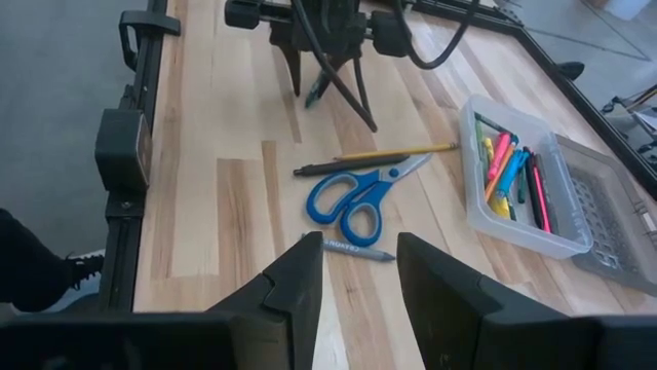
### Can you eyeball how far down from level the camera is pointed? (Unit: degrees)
49°

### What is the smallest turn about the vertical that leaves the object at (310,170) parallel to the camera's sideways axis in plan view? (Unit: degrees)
23°

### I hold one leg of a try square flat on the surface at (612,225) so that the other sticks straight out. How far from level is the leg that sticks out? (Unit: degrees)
88°

